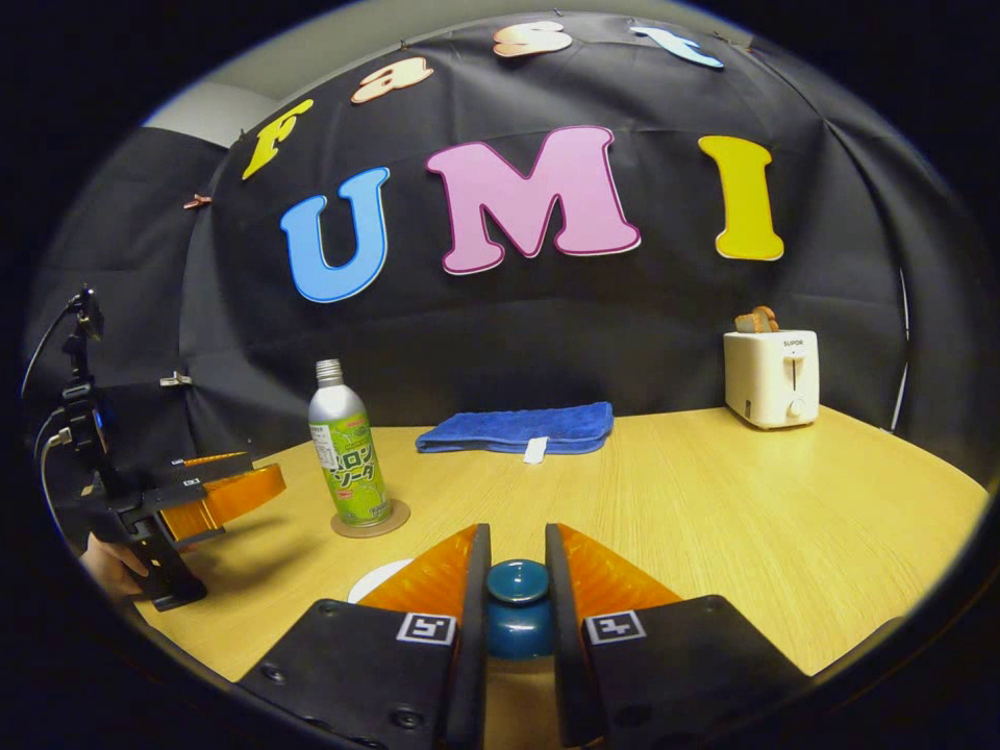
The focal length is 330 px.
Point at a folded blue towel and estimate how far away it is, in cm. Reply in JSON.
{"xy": [519, 427], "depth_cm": 65.3}
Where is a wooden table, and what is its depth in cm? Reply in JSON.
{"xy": [732, 521], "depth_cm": 24.6}
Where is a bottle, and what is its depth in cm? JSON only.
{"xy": [349, 458], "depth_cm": 30.7}
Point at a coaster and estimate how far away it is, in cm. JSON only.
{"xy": [378, 529], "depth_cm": 31.8}
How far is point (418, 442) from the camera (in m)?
0.634
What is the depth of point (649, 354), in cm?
64.7
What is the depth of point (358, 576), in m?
0.230
